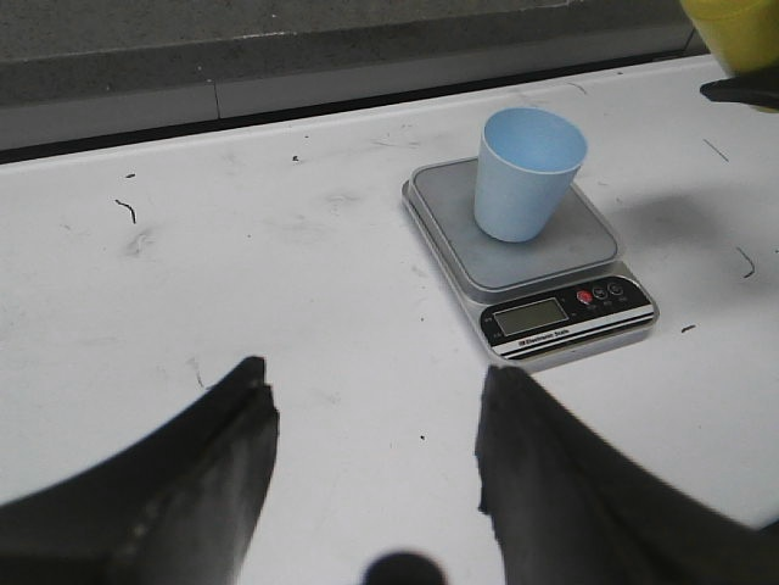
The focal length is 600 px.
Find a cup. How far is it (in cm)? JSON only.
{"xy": [531, 152], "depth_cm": 45.8}
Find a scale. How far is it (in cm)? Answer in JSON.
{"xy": [553, 299], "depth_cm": 45.7}
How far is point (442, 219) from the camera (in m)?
0.481
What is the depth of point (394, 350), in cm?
44.0
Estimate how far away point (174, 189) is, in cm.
53.0
